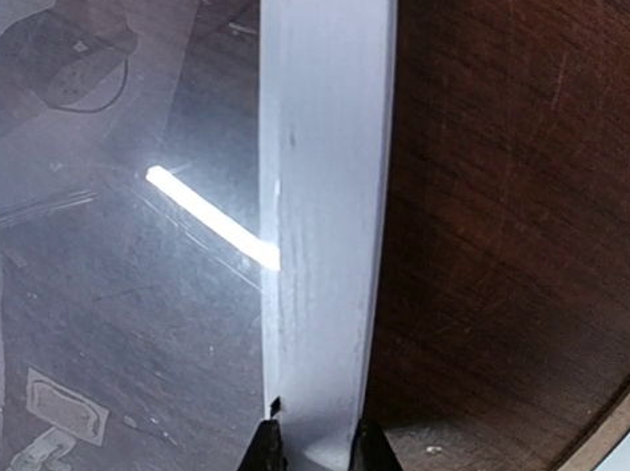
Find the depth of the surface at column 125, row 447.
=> Roughly 13.0 centimetres.
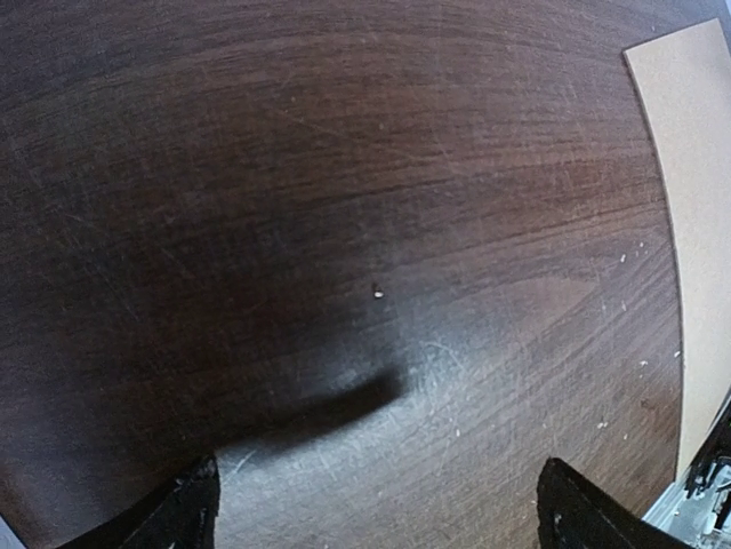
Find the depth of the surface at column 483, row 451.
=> Roughly 13.6 centimetres.
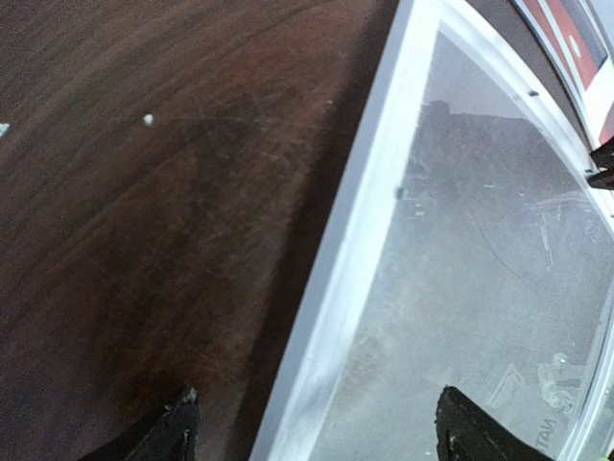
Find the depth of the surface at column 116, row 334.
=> Roughly 8.6 centimetres.
